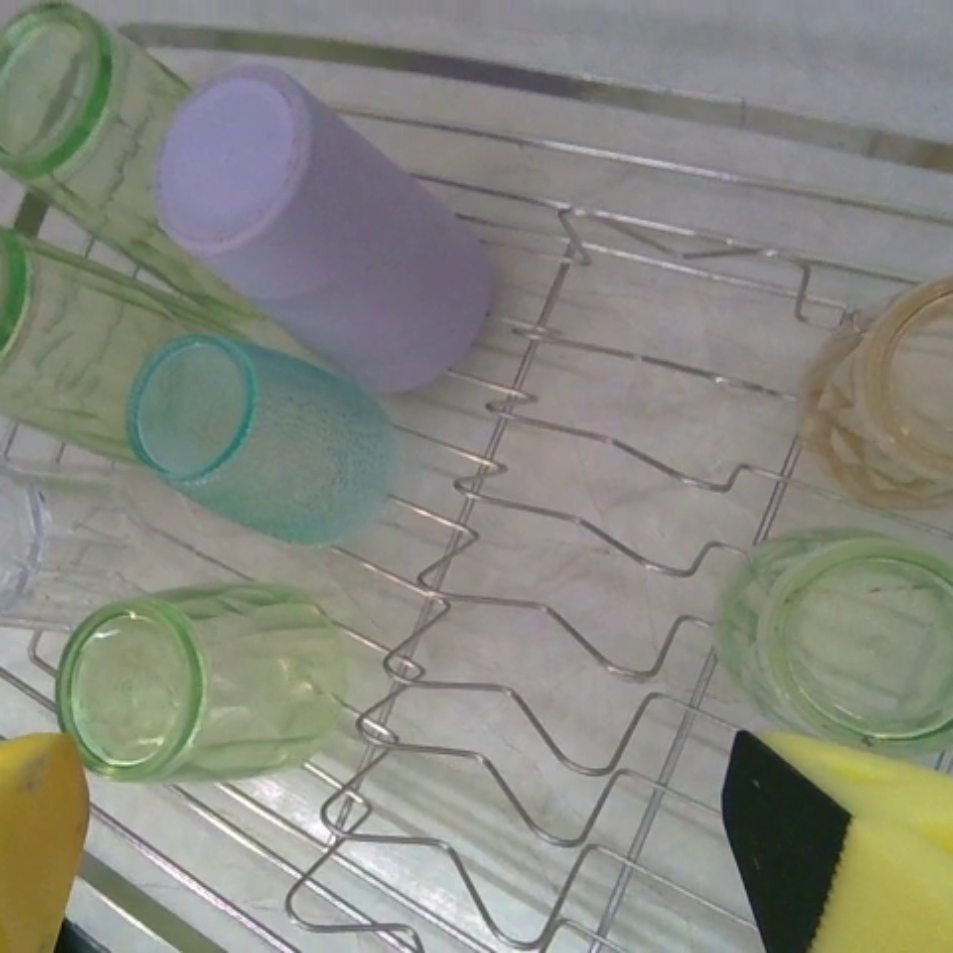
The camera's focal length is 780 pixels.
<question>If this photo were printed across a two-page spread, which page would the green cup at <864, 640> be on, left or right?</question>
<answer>Right</answer>
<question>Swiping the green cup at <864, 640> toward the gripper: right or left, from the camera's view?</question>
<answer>Left</answer>
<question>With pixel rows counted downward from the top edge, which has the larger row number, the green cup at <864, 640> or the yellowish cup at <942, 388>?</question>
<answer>The green cup</answer>
